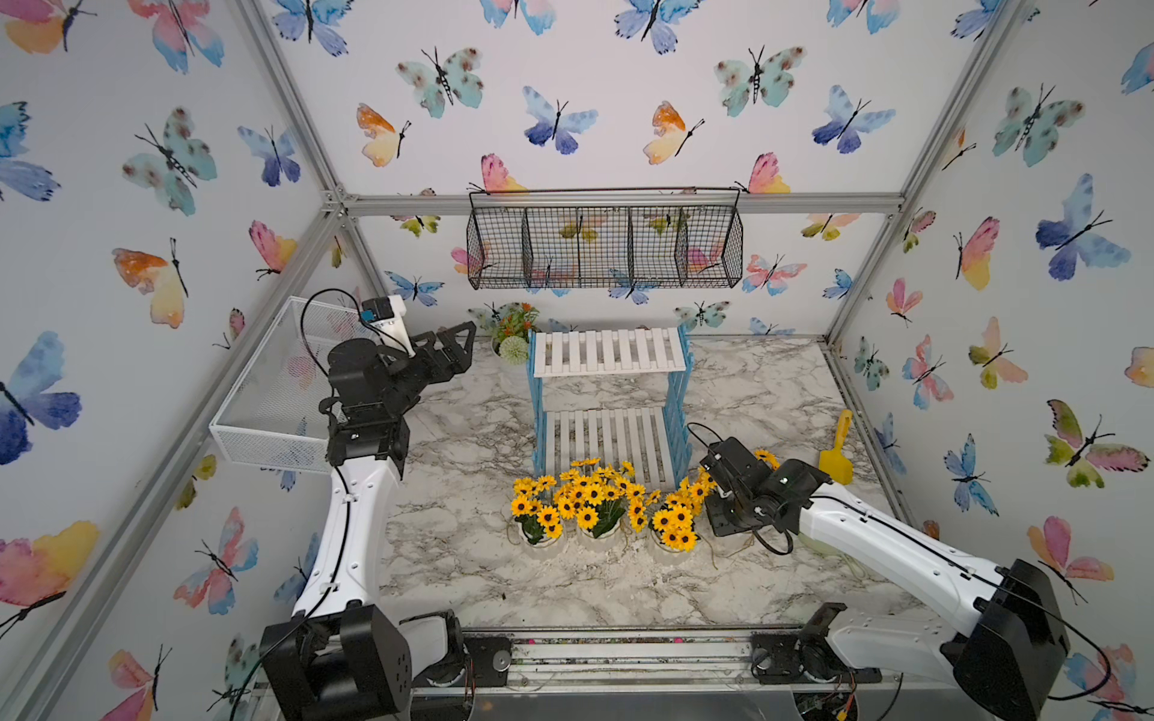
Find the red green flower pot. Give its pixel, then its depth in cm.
(509, 344), 99.3 cm
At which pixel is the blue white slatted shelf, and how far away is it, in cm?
(620, 398), 111.4 cm
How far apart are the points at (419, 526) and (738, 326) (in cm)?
93.9
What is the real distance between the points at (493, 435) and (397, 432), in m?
0.480
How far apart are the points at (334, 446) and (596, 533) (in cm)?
46.0
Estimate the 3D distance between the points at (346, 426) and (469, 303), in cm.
66.9
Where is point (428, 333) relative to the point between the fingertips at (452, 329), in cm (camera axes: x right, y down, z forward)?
-4.5, 0.4, 1.3
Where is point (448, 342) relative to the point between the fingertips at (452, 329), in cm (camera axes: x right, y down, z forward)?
2.2, 2.9, -9.1
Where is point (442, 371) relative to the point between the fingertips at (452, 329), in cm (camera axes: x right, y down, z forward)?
1.0, 7.0, -8.3
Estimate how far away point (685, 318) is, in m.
1.233
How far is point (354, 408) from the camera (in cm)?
55.9
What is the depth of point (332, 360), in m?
0.543
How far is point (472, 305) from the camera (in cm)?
119.7
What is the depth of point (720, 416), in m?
1.074
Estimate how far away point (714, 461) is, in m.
0.648
